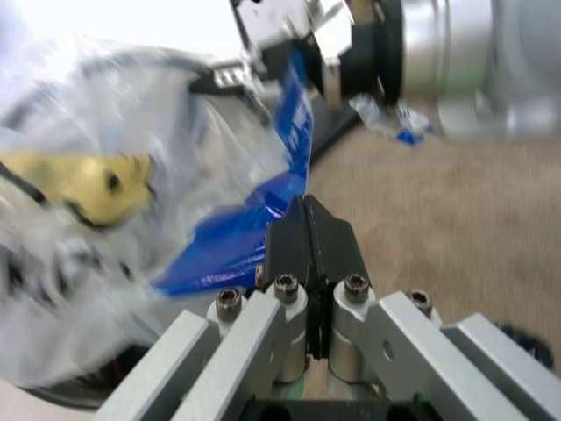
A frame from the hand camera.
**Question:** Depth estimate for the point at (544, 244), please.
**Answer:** Roughly 52.9 centimetres

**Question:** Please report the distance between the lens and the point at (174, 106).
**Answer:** Roughly 26.8 centimetres

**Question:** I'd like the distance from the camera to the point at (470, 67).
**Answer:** Roughly 21.5 centimetres

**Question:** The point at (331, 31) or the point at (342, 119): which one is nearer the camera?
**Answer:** The point at (331, 31)

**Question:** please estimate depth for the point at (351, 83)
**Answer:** Roughly 24.3 centimetres

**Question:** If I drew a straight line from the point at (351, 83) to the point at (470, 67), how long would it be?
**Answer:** Roughly 8.8 centimetres

